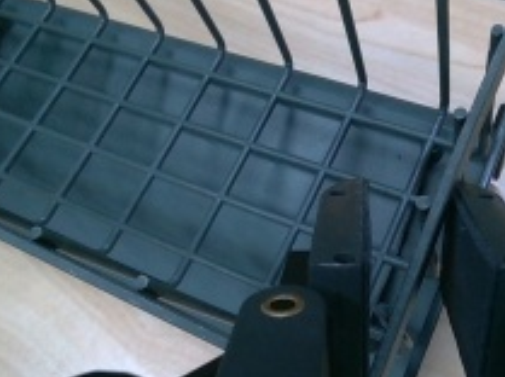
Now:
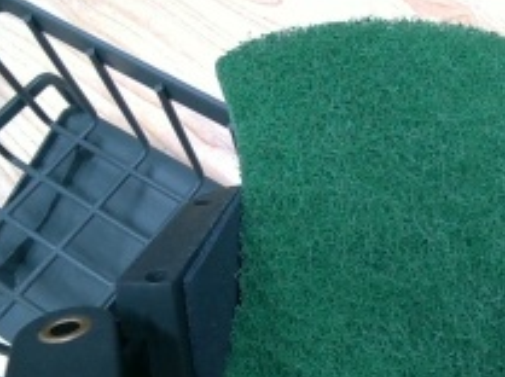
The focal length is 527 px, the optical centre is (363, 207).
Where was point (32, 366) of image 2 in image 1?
on the gripper
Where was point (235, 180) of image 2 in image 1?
hidden
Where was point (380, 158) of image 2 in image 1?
out of view
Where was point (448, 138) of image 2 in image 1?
out of view
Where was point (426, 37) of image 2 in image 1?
out of view
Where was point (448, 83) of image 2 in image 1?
out of view
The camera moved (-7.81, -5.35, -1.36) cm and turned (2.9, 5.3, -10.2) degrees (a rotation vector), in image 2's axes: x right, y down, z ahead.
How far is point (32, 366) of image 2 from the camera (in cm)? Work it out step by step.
Same point in image 1: it moves with the camera, so can't triangulate
Depth ≈ 5.7 cm
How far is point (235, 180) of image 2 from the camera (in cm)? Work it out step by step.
Same point in image 1: hidden, so can't triangulate
Depth ≈ 25.5 cm
